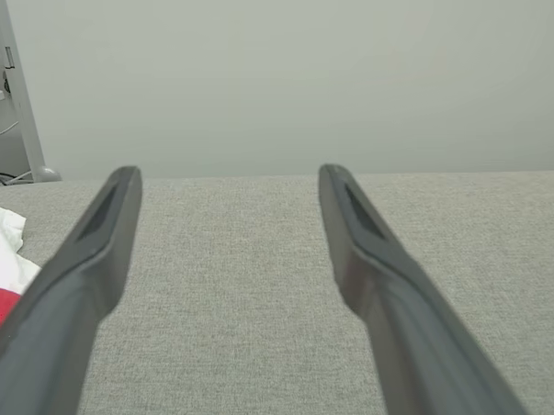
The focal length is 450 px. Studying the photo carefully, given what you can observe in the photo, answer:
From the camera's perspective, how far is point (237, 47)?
0.64 meters

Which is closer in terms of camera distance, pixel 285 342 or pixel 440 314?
pixel 440 314

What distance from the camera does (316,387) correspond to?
27.7cm

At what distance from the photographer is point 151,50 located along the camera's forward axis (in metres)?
0.63

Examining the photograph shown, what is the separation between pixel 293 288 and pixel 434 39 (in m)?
0.48

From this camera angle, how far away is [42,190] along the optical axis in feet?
1.54

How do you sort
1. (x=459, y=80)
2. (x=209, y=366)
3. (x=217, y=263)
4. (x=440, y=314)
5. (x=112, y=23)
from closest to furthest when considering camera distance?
(x=440, y=314) < (x=209, y=366) < (x=217, y=263) < (x=112, y=23) < (x=459, y=80)

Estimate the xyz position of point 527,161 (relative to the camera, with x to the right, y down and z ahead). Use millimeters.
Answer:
(399, -78, 775)

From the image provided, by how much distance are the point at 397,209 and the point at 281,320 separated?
17.8 cm

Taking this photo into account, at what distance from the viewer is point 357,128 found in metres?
0.72

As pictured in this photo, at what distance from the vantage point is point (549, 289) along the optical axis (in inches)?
13.79

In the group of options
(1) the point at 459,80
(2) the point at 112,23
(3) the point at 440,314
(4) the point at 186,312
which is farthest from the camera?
(1) the point at 459,80

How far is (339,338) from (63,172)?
616 millimetres

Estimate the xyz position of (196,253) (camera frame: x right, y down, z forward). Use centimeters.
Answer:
(-6.7, 3.8, 36.8)

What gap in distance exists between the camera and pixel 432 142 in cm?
74.6

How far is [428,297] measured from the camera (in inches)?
3.00

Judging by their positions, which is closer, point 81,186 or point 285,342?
point 285,342

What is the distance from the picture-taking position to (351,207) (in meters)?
0.10

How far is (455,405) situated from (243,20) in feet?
2.06

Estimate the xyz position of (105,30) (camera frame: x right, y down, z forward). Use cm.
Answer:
(-25.2, -26.0, 60.6)

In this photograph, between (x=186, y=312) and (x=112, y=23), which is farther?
(x=112, y=23)

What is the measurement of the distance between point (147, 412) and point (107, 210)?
20.7cm

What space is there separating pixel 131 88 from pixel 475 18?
508 millimetres
